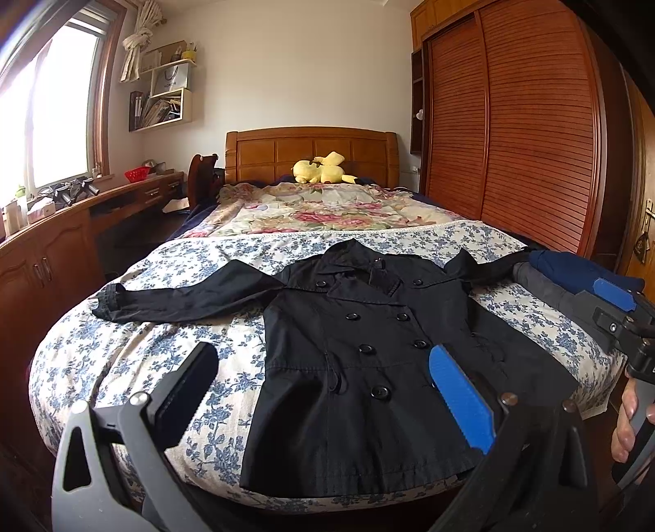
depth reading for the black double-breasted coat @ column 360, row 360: 35.3 cm
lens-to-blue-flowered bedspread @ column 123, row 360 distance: 31.1 cm
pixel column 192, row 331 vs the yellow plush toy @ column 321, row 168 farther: the yellow plush toy @ column 321, row 168
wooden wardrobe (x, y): column 512, row 123
